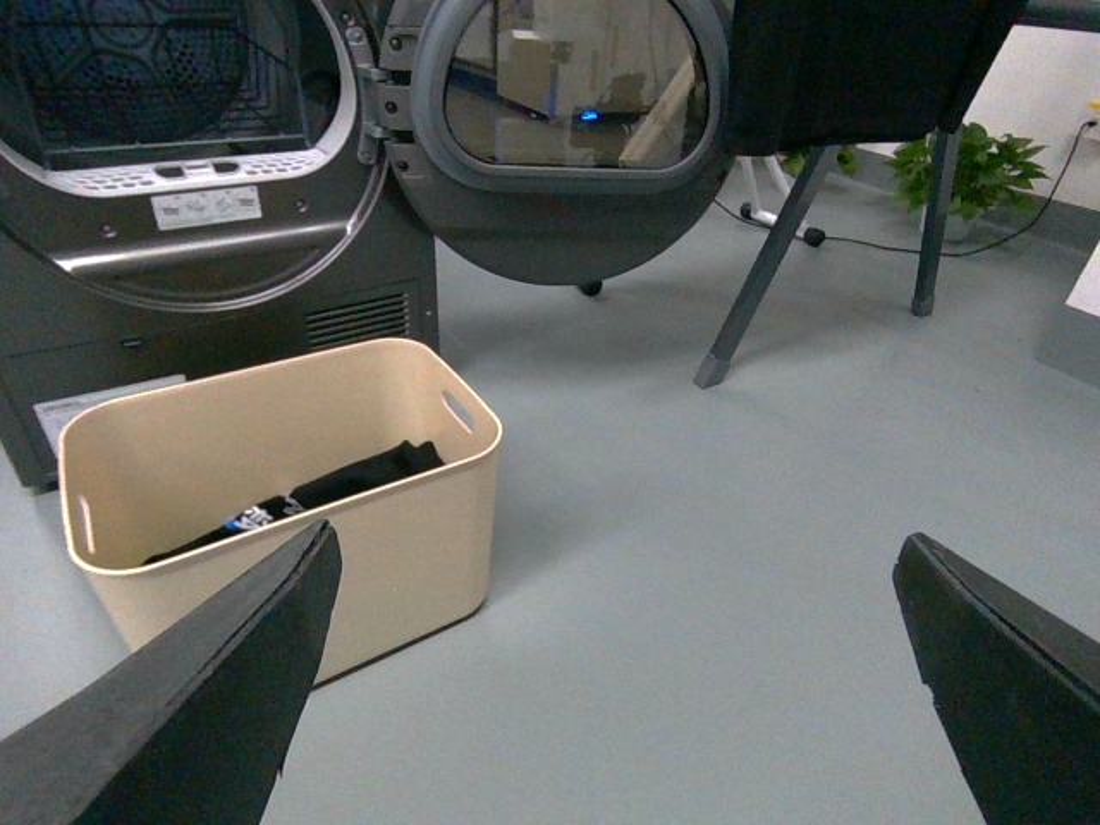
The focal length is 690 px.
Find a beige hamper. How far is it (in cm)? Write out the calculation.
Position in the image: (372, 514)
Edges: (83, 572), (495, 477)
Span in the image = √((495 - 83)² + (572 - 477)²) = 423 px
True span ≈ 32.9 cm
Depth = focal length · true span / span in the image = 690 · 32.9 / 423 = 53.7 cm
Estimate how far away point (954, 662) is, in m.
0.087
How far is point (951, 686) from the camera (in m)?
0.088
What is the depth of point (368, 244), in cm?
94.4
